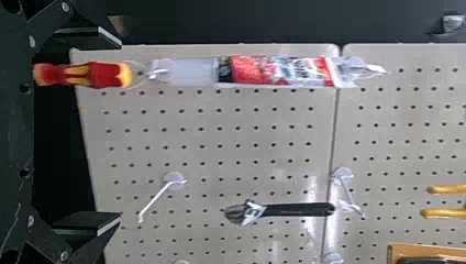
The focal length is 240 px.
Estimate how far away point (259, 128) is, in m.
0.382
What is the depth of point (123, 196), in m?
0.400
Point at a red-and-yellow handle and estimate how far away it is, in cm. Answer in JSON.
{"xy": [98, 75], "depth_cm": 25.7}
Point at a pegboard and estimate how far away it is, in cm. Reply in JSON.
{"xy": [243, 139], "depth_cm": 38.5}
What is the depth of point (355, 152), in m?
0.398
